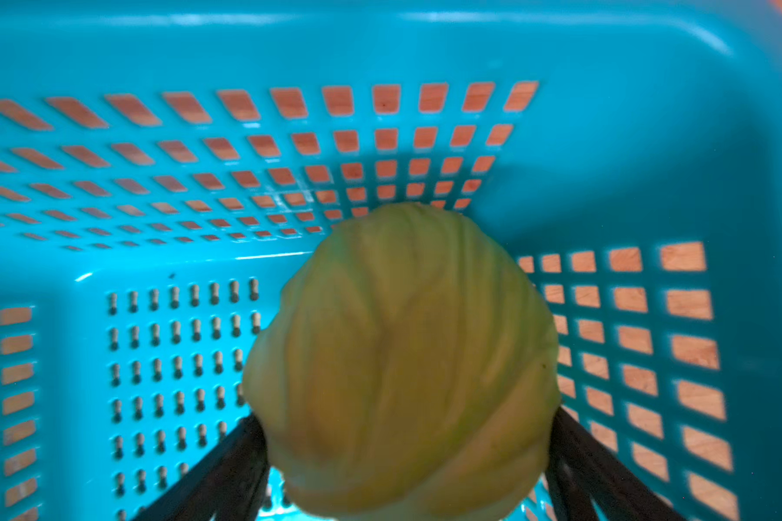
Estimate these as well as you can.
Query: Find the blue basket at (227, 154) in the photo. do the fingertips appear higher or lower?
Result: In the photo, the fingertips appear lower than the blue basket at (227, 154).
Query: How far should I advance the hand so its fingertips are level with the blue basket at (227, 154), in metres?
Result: Still 0.019 metres.
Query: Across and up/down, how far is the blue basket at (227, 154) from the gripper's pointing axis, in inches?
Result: It's 1.8 inches to the left and 2.9 inches up in the gripper's frame.
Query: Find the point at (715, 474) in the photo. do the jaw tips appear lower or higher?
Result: In the photo, the jaw tips appear higher than the point at (715, 474).
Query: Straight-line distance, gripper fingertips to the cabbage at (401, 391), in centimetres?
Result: Roughly 3.0 centimetres.
